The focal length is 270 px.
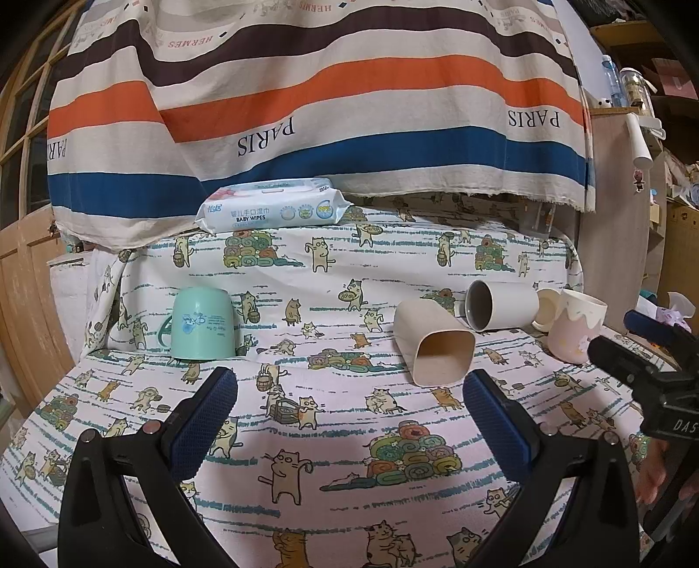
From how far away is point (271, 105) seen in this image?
13.82 inches

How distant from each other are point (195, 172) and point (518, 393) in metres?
0.54

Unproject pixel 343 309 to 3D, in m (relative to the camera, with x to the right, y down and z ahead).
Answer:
(-0.007, 0.027, 0.400)

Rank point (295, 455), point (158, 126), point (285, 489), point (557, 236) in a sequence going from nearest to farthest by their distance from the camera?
point (285, 489) < point (295, 455) < point (158, 126) < point (557, 236)

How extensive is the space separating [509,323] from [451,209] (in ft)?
0.95

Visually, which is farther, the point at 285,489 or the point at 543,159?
the point at 543,159

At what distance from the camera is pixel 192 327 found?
274 mm

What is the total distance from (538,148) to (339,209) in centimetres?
39.8

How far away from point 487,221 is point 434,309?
1.078ft

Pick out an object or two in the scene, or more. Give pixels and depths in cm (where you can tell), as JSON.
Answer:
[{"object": "beige square cup", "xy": [435, 348], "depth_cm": 31.0}, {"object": "white round cup", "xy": [503, 309], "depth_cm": 34.7}, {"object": "cat-print cloth", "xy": [332, 437], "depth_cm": 19.9}, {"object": "wooden door", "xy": [26, 284]}, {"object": "cluttered shelf", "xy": [634, 109]}, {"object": "striped hanging cloth", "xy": [315, 88], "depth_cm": 33.7}]

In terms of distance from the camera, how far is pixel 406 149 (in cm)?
37.8

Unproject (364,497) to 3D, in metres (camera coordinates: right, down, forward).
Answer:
(0.011, 0.140, 0.143)

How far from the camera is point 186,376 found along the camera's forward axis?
0.861 feet

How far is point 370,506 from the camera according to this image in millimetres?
136

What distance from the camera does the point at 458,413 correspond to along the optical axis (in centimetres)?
22.0

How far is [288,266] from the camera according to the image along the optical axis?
0.36 metres

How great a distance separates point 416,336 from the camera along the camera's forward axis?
0.856 feet

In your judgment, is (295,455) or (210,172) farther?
(210,172)
